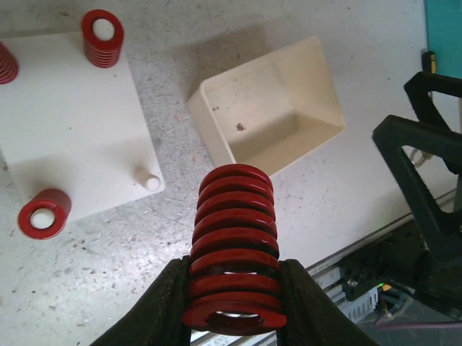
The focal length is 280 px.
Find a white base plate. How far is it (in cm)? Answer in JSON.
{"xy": [74, 135], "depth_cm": 25.1}
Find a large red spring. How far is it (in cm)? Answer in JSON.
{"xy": [234, 269], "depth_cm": 8.5}
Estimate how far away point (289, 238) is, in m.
0.385
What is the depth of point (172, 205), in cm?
30.9
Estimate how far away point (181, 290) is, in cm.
8.0
